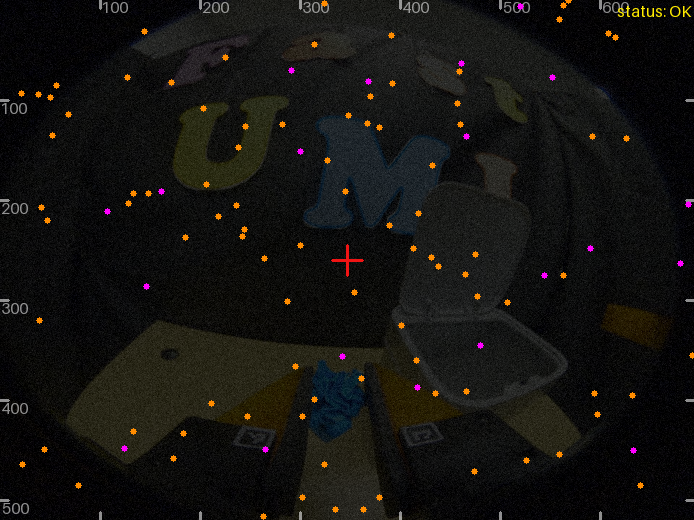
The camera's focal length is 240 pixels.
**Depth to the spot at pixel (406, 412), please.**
Somewhere near 80 mm.

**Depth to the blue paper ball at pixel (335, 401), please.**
Roughly 110 mm from the viewpoint.

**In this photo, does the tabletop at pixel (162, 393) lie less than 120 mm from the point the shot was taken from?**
no

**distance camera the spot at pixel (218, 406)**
It's roughly 321 mm from the lens.

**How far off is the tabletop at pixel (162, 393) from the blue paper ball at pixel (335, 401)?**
It's about 483 mm.

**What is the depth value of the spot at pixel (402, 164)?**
528 mm from the camera.

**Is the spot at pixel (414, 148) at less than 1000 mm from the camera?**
yes

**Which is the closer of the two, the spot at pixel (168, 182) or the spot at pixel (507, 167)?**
The closer one is the spot at pixel (168, 182).

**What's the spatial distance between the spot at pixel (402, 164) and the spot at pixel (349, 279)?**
It's about 359 mm.

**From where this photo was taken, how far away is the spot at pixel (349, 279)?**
Its depth is about 576 mm.

